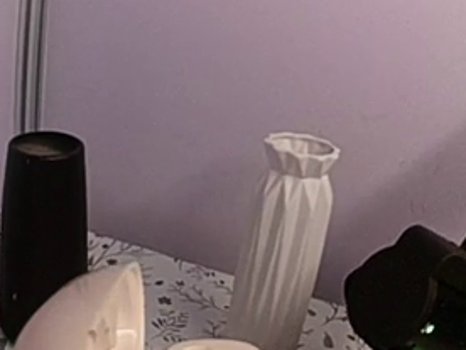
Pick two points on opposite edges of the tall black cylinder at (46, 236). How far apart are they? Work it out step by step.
True size ~ 8.3 cm
Edges: (0, 236), (86, 236)
Apparent size = 86 - 0 = 86 px
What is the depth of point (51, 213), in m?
0.506
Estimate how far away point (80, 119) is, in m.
0.828
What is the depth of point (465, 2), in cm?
60.1
